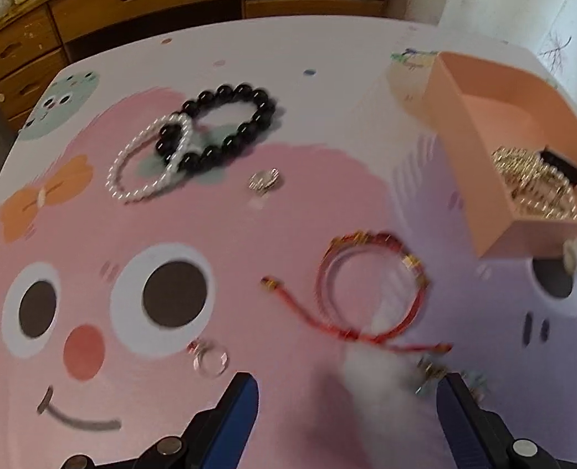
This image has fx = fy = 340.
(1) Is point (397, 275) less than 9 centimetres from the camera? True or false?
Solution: false
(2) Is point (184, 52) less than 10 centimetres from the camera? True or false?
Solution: false
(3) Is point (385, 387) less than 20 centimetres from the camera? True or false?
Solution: true
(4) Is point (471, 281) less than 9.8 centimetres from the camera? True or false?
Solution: false
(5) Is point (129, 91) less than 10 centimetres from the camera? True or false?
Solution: false
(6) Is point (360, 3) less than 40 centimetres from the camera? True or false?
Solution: false
